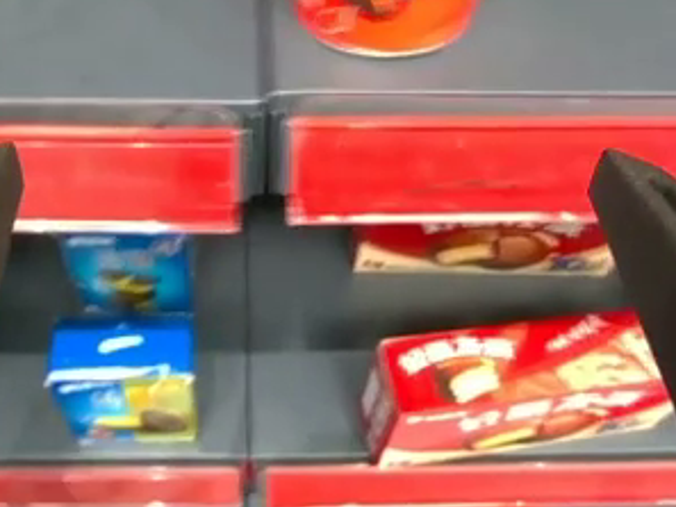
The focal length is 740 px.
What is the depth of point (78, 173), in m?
0.264
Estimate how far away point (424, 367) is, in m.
0.527
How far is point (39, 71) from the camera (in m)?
0.273
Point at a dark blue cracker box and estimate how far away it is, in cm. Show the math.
Pixel: (121, 360)
Edge pixels: (46, 381), (194, 378)
Apparent size = √((194 − 46)² + (381 − 378)²) = 148 px
True size ≈ 9.8 cm
Distance = focal length × true size / apparent size = 740 × 9.8 / 148 = 49.0 cm
